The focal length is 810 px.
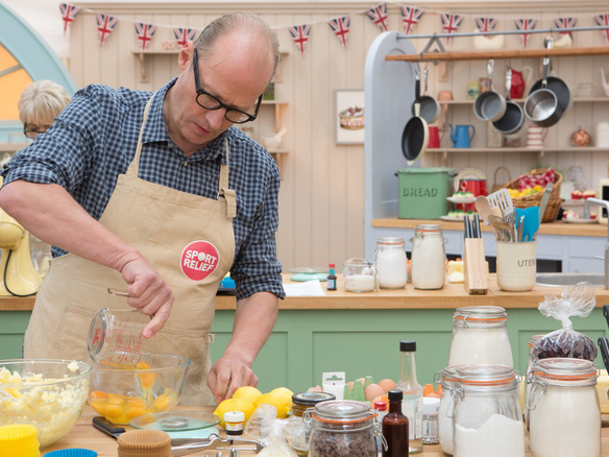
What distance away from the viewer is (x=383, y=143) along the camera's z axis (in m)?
5.41

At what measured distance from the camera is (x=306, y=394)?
1.50 metres

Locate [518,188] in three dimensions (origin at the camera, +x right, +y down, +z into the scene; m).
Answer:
(1.45, -0.27, 5.52)

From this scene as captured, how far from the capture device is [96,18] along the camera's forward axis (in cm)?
727

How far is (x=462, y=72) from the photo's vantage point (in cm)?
735

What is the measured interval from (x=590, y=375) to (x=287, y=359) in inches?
77.4

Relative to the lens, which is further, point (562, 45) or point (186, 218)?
point (562, 45)

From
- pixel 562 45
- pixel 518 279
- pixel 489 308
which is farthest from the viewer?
pixel 562 45

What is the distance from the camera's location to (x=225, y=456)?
1348 millimetres

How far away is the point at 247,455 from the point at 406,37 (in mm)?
4377

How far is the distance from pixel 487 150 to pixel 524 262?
4.17 metres

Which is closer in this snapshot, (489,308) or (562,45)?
(489,308)

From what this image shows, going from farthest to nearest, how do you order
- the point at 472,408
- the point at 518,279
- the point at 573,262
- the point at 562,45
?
the point at 562,45
the point at 573,262
the point at 518,279
the point at 472,408

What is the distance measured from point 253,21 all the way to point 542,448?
961 mm

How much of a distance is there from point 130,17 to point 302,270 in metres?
4.45

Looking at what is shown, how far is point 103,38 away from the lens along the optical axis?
7265 millimetres

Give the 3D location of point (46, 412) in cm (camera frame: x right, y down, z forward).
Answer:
(-43, 31, 135)

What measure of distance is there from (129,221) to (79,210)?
21cm

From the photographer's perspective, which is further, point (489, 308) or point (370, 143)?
point (370, 143)

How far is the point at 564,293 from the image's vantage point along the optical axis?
5.91 feet

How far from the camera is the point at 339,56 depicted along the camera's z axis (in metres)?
7.41

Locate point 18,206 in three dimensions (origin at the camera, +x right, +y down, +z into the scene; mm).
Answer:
(-559, -44, 1581)

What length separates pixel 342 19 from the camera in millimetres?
7324
